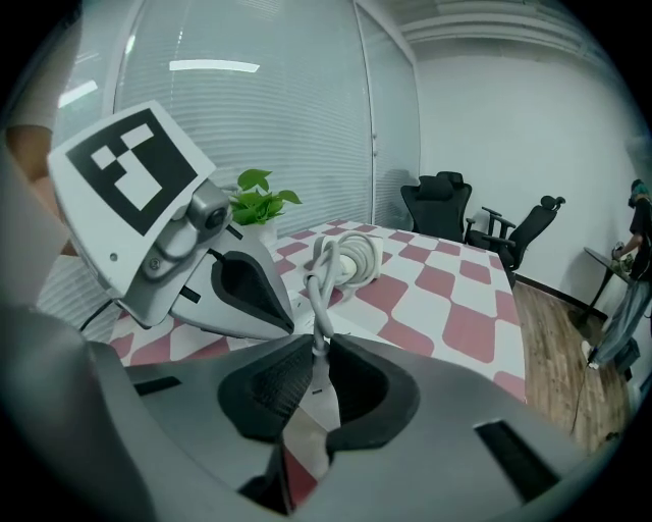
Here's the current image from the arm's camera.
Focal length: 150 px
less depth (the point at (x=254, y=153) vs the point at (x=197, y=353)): The point at (x=197, y=353).
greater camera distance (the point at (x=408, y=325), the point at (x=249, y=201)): The point at (x=249, y=201).
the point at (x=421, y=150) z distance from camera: 146.2 centimeters.
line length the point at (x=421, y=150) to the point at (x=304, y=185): 181.4 centimeters.
